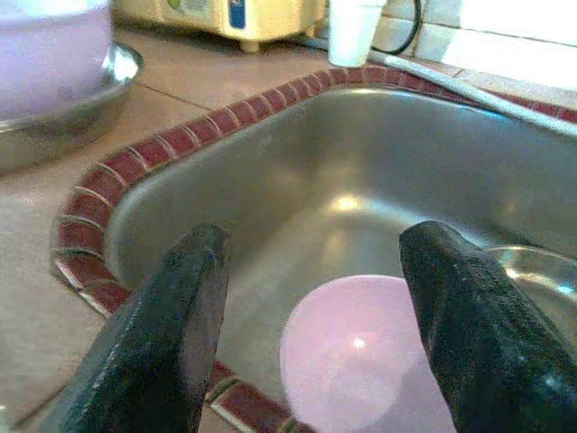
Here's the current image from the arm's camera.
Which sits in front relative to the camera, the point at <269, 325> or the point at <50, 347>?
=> point at <50, 347>
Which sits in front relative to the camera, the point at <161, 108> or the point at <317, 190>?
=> point at <161, 108>
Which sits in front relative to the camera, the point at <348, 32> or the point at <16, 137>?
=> point at <16, 137>
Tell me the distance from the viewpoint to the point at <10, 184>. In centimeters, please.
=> 16.8
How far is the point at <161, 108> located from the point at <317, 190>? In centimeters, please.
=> 17.0
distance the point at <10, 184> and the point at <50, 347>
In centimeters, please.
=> 10.1
